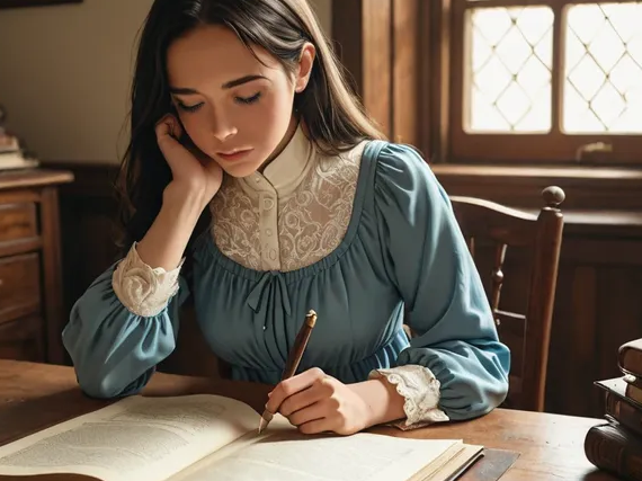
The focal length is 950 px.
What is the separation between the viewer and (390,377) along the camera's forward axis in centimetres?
123

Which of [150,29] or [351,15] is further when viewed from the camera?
[351,15]

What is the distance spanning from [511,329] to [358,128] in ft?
1.57

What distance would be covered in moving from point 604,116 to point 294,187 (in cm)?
136

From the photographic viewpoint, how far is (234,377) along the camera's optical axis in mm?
1596

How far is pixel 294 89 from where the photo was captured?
1444 millimetres

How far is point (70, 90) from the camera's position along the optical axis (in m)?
3.00

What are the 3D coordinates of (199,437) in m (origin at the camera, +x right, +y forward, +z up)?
(-0.14, 1.07, -0.22)

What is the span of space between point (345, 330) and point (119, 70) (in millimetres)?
1705

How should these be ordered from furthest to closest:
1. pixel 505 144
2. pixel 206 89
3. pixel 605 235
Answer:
1. pixel 505 144
2. pixel 605 235
3. pixel 206 89

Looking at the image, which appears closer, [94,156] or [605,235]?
[605,235]

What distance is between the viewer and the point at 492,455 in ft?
3.47

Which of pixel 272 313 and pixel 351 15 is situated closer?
pixel 272 313

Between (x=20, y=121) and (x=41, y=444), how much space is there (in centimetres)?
224

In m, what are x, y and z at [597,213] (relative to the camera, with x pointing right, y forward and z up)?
(0.68, 2.33, 0.07)

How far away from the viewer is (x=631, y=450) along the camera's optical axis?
3.21ft

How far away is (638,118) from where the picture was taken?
8.37 ft

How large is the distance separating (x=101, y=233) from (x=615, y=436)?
227 centimetres

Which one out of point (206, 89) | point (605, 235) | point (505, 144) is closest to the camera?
point (206, 89)

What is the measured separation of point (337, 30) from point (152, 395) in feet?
4.45

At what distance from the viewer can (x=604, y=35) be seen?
8.37ft

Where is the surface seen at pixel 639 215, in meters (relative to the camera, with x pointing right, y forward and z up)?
(0.76, 2.29, 0.06)

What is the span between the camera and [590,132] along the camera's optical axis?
259 cm
